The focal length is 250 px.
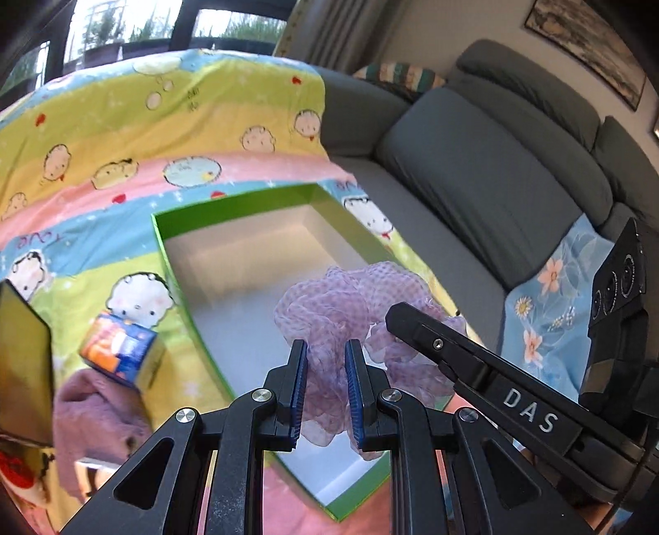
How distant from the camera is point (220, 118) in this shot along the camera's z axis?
15.16 inches

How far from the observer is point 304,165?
47.4 cm

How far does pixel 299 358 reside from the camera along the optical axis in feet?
0.319

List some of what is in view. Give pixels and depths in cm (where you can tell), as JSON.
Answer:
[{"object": "purple fuzzy cloth", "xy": [95, 424]}, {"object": "crumpled lilac checked cloth", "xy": [354, 304], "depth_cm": 13.8}, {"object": "orange-and-blue packet", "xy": [120, 350], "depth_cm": 14.4}, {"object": "grey sofa", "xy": [486, 164], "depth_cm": 50.0}, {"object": "open green box", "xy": [163, 243]}]

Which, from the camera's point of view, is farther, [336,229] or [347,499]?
[336,229]

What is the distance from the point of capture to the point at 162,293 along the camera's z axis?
216 mm

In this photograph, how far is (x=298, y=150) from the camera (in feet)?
1.674

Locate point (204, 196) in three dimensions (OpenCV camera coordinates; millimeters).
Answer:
(-174, -122, 318)

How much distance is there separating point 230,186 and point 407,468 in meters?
0.395

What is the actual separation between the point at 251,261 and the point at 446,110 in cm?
69.2

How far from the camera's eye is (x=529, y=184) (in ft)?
1.488

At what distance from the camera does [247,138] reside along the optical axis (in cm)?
44.4

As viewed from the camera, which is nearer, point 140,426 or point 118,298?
point 140,426

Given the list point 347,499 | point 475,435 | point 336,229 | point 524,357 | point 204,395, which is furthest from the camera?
point 524,357

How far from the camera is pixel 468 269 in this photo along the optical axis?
1.587ft

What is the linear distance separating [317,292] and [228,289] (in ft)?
0.470

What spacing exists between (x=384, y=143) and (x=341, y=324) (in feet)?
2.269

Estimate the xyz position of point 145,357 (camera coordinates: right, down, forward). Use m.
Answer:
(-0.139, 0.057, 0.152)
